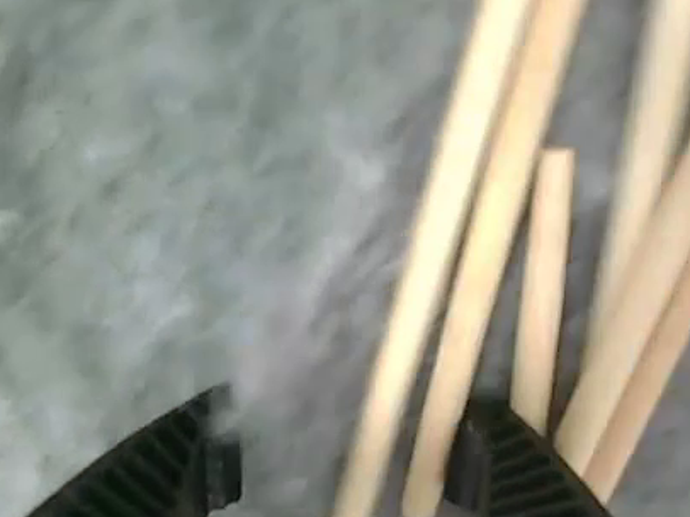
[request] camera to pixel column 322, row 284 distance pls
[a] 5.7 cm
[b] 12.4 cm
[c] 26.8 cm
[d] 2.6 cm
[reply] b
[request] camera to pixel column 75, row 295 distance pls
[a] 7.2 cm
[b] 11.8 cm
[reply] b
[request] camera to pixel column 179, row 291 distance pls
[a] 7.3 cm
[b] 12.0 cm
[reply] b
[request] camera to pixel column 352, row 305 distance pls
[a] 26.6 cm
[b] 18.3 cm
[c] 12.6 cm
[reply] c
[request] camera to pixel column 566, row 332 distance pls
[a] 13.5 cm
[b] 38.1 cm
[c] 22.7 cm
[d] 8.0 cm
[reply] a
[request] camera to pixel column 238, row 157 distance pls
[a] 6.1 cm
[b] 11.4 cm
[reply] b
